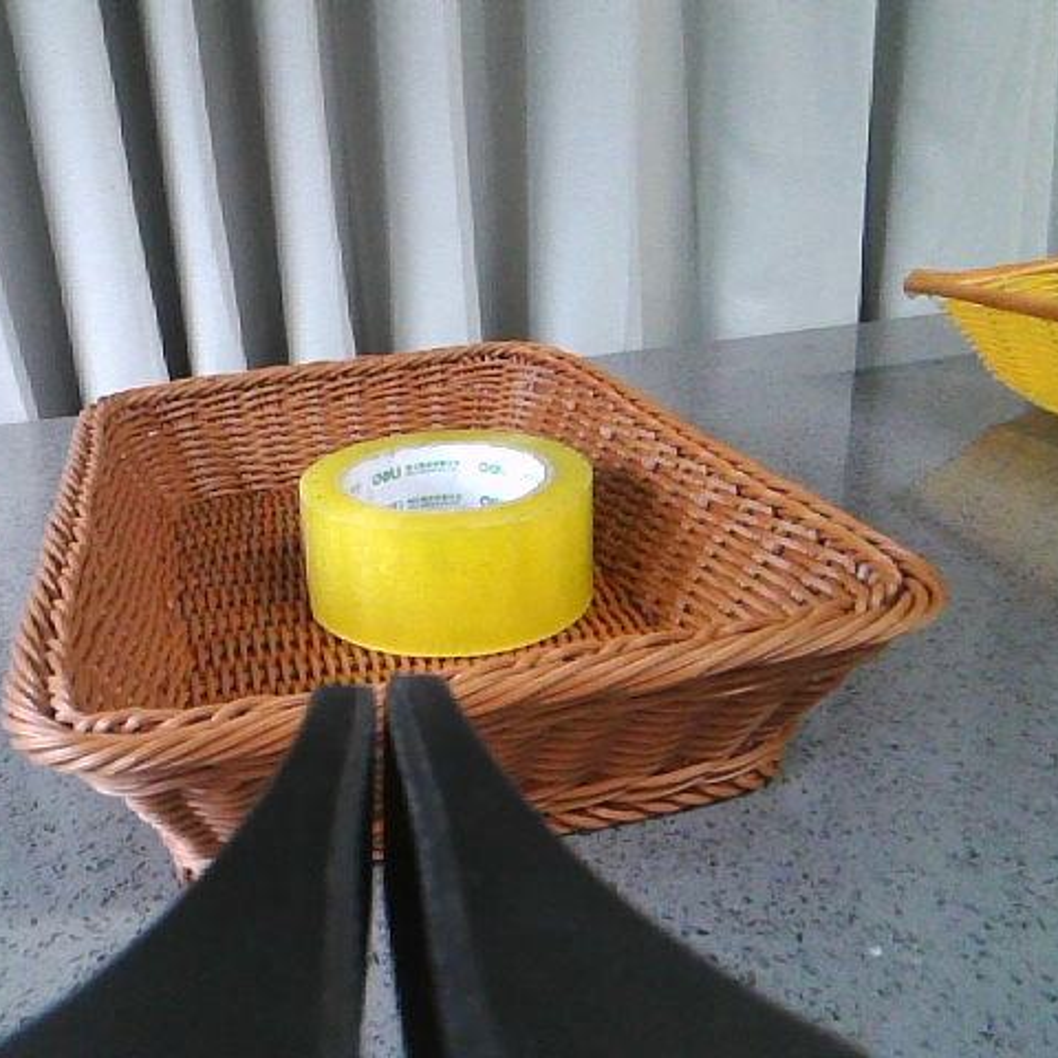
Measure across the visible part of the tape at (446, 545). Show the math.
Actual size ≈ 10.3 cm
Edges: (303, 544), (591, 544)
Size in pixels = 591 - 303 = 288 px
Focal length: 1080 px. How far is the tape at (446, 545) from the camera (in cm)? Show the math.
Depth = focal length × actual size / size in pixels = 1080 × 10.3 / 288 = 38.6 cm
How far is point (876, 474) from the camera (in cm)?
53.1
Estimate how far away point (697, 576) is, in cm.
37.3
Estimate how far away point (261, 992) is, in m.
0.063
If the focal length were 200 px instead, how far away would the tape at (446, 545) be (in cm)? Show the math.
Depth = focal length × actual size / size in pixels = 200 × 10.3 / 288 = 7.2 cm
